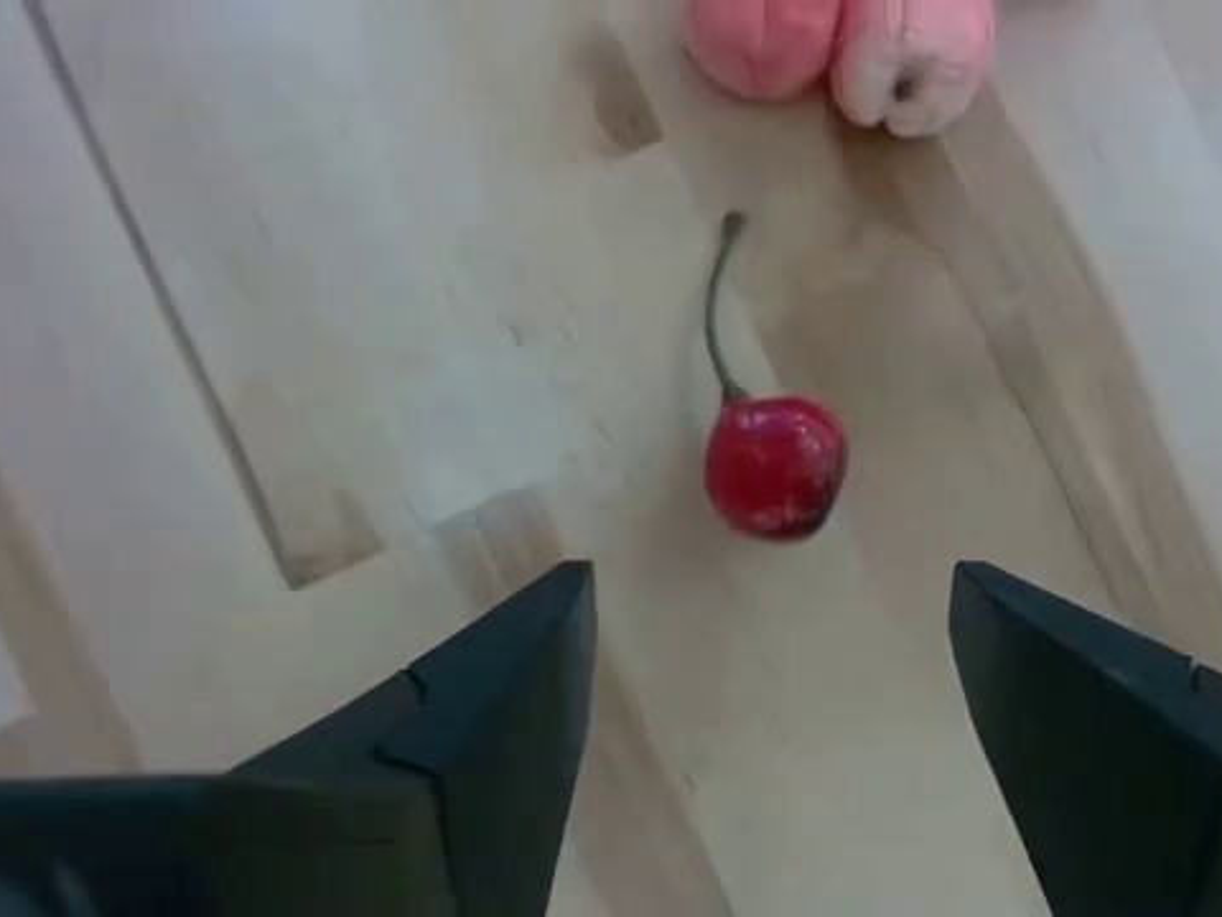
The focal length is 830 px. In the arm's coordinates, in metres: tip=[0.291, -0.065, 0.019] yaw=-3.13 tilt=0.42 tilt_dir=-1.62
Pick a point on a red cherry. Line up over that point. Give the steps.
Red cherry: at (775, 464)
Where the gripper would land: (780, 579)
Offset right in the picture ≈ -0.003 m
Offset up in the picture ≈ 0.018 m
Picture right, in the arm's axes = (cos(yaw), sin(yaw)) = (cos(-3.13), sin(-3.13)) = (-1.000, -0.012)
Picture up, in the arm's axes = (-sin(yaw), cos(yaw)) = (0.012, -1.000)
Move = offset right × picture right + offset up × picture up = -0.003 × (-1.000, -0.012) + 0.018 × (0.012, -1.000) = (0.003, -0.018) m
New position = tip + move = (0.291, -0.065) + (0.003, -0.018) = (0.294, -0.083) m
Distance to move = √(0.003² + (-0.018)²) = 0.018 m
Lined up to begin with (within 0.02 m)? 0.018 < 0.02, so yes
